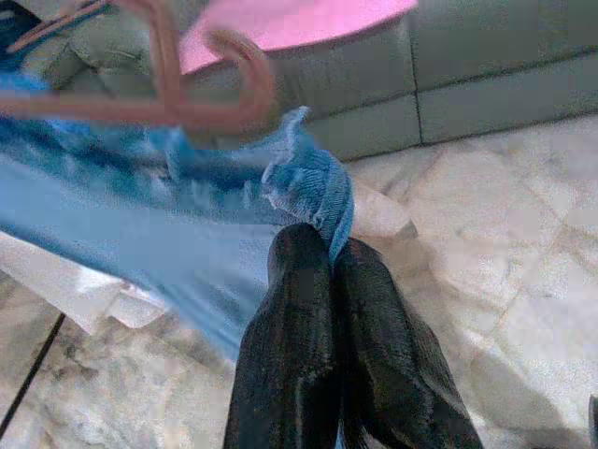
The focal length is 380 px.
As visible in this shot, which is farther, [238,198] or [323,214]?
[238,198]

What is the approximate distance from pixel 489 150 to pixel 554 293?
1.383 ft

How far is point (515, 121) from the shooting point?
0.962m

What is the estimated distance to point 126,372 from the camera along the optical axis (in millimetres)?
961

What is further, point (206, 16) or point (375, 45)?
point (206, 16)

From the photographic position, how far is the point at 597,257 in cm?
75.5

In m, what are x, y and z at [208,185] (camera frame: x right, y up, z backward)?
(-0.031, 0.013, -0.130)

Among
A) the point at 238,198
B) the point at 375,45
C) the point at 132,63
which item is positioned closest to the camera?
the point at 238,198

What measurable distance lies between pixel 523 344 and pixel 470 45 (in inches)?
24.32

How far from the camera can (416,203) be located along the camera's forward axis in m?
0.975

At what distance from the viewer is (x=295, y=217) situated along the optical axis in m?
0.095

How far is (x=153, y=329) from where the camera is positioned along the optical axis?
3.338 ft

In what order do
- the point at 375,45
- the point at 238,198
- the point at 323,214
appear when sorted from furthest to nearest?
the point at 375,45 > the point at 238,198 > the point at 323,214

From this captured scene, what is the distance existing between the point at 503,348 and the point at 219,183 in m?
0.763

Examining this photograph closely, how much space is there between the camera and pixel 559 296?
0.736m

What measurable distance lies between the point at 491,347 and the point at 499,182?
0.416m

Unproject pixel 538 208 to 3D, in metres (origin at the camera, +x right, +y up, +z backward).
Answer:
(0.545, 0.033, -0.855)

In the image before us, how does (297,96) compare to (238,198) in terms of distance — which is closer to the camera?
(238,198)

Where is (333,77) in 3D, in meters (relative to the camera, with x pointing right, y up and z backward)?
(0.074, 0.325, -0.844)

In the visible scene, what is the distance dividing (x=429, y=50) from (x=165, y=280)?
31.56 inches

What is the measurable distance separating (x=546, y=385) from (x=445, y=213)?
16.44 inches

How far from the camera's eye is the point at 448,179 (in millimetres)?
988

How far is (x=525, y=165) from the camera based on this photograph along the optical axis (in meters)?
0.933
